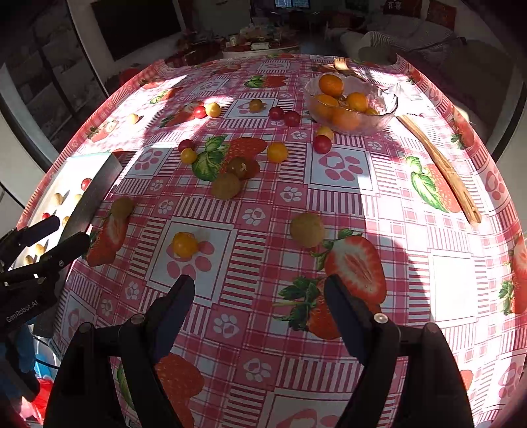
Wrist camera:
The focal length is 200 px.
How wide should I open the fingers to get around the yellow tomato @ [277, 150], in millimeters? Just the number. 21
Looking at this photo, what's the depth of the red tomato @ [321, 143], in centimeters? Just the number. 19.2
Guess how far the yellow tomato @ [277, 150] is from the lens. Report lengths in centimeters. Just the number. 19.2
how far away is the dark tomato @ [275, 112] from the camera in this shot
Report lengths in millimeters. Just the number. 236
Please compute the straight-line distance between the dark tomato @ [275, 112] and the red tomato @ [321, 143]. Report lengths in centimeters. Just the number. 8.8
